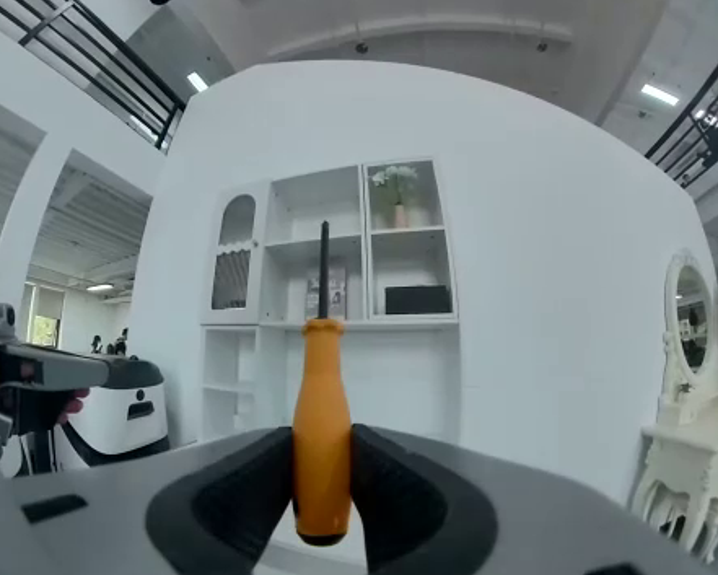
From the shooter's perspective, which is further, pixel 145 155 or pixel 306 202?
pixel 145 155

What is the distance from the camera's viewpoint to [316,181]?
100.8 cm

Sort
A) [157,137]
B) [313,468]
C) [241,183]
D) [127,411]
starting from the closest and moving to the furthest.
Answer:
[313,468] → [127,411] → [241,183] → [157,137]

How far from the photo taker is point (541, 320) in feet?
2.877

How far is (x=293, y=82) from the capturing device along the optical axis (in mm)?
1486

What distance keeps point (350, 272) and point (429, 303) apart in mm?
400

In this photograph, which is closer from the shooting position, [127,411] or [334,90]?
[127,411]

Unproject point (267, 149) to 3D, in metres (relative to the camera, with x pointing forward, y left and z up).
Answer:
(1.316, 0.521, 0.843)

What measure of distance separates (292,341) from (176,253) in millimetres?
995

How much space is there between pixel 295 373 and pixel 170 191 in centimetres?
165.3

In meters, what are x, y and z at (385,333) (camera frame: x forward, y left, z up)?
(0.993, -0.108, -0.185)

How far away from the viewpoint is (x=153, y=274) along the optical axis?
51.50 inches

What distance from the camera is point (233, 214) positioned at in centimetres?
96.6

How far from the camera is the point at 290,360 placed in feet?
3.366

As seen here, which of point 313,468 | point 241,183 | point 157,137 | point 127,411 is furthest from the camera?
point 157,137

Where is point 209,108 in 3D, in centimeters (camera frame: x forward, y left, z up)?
(166.8, 124.1, 161.7)

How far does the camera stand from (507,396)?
829mm

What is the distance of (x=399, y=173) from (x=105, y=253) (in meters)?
4.262

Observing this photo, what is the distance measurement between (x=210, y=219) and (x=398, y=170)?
3.569 feet

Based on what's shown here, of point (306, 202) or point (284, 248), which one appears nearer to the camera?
point (284, 248)

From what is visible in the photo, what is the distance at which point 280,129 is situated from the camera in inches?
52.87

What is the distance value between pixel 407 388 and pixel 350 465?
91.1 centimetres

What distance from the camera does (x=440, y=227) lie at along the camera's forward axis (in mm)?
813
